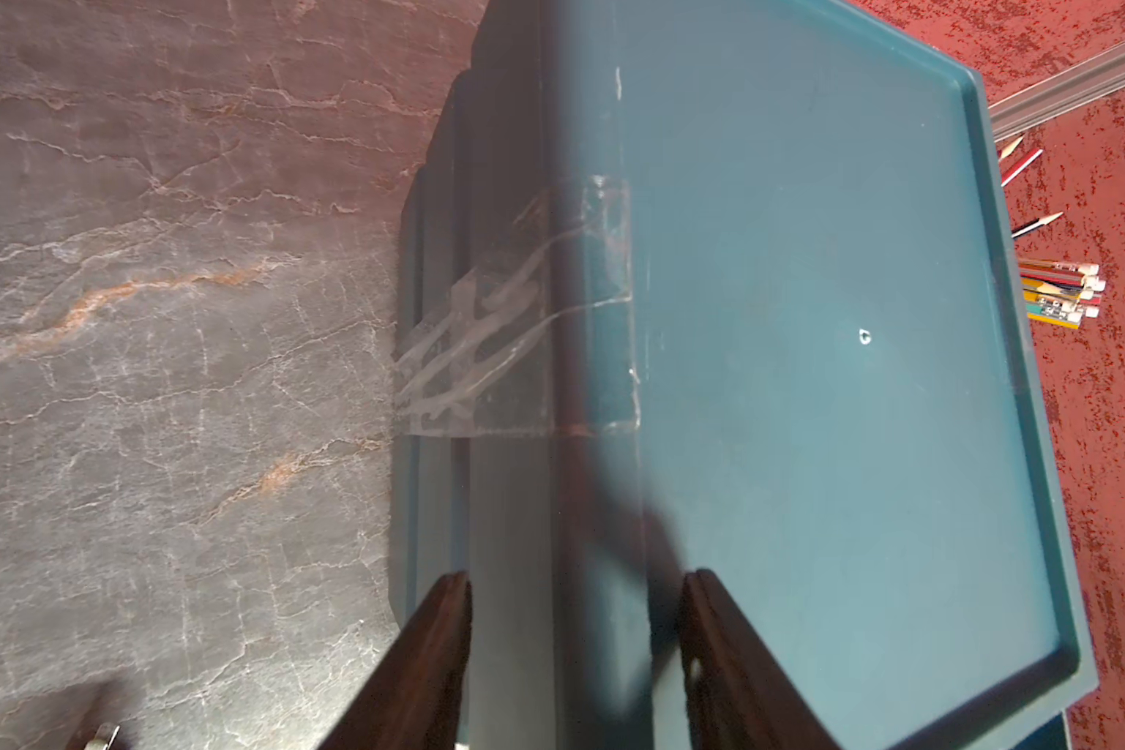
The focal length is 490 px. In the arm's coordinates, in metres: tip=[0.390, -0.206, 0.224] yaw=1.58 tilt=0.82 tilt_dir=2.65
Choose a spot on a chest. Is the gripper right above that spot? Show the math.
Chest: at (790, 338)
Where the gripper would land: (575, 594)
Error right in the image ≈ 0.055 m
Error up in the image ≈ 0.050 m
Image right, in the arm's axes = (cos(yaw), sin(yaw)) = (cos(1.58), sin(1.58)) = (-0.009, 1.000)
Image up, in the arm's axes = (-sin(yaw), cos(yaw)) = (-1.000, -0.009)
Move = error right · image right + error up · image up = 0.055 · (-0.009, 1.000) + 0.050 · (-1.000, -0.009) = (-0.050, 0.055) m
Goal = tip + move = (0.390, -0.206) + (-0.050, 0.055) = (0.340, -0.151) m
Length of the move = √((-0.050)² + 0.055²) = 0.074 m
Lined up (within 0.02 m)? 0.074 ≥ 0.02, so no
